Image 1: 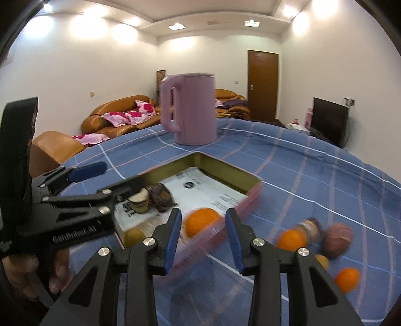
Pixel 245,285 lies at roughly 126 millimetres from the camera.
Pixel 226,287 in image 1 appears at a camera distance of 126 millimetres.
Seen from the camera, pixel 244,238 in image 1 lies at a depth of 80 millimetres.
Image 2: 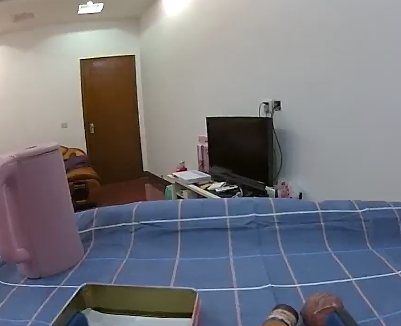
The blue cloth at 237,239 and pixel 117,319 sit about 259 millimetres from each other.
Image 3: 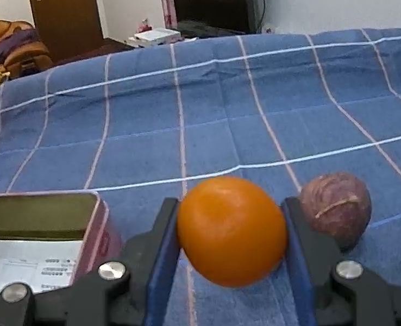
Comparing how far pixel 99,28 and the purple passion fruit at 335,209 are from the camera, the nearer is the purple passion fruit at 335,209.
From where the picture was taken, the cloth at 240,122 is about 351 millimetres away.
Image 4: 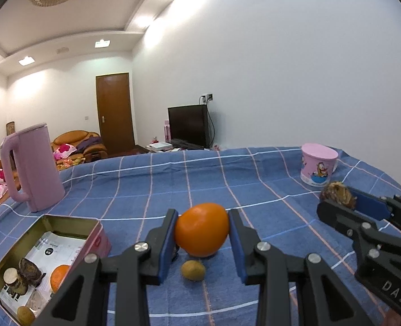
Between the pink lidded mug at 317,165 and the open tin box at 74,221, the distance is 502 millimetres.
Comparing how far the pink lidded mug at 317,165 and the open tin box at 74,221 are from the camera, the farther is the pink lidded mug.
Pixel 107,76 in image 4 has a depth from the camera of 3502 millimetres.
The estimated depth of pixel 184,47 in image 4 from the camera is 1862 millimetres.
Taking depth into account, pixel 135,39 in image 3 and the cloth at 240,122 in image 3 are 2175 millimetres apart.
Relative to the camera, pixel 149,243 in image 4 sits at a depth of 80 millimetres.
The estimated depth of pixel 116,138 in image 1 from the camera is 446 millimetres.
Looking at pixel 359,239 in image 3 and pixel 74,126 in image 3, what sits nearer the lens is pixel 359,239 in image 3.
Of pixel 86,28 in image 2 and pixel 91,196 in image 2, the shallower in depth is pixel 91,196 in image 2.
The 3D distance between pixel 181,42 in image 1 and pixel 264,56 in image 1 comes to 2390 millimetres.
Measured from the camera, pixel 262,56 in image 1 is 3078 millimetres away.
